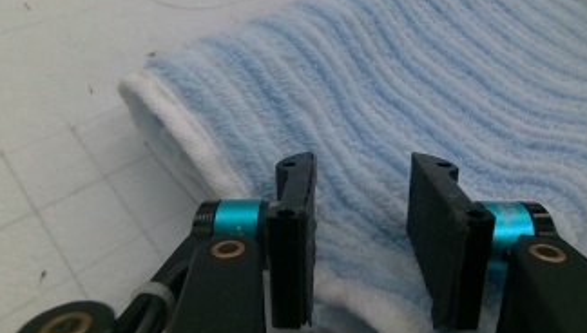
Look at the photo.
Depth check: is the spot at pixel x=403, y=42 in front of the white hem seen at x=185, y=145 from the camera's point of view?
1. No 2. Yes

1.

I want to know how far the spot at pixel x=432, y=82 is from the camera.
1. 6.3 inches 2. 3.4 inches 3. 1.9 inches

1.

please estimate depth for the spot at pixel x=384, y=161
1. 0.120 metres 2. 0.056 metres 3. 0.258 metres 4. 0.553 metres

1.

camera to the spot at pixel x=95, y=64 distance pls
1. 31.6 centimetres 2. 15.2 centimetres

2.

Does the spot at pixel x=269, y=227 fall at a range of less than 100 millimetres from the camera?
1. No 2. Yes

2.

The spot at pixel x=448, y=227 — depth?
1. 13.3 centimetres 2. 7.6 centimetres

2.

